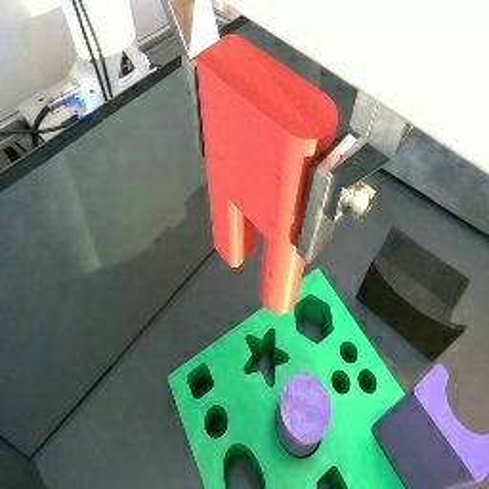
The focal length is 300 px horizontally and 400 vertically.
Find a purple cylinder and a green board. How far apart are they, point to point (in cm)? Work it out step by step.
Purple cylinder: at (302, 421), depth ≈ 28.2 cm
Green board: at (226, 405), depth ≈ 33.7 cm
Offset across the image ≈ 7.6 cm
Depth offset = 33.7 - 28.2 = 5.5 cm
Straight-line distance = sqrt(offset across the image^2 + depth offset^2) = sqrt(7.6^2 + 5.5^2) = 9.4 cm
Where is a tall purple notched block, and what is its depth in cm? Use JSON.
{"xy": [421, 436], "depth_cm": 25.4}
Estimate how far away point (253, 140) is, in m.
0.126
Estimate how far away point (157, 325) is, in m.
0.438
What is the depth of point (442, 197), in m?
0.532
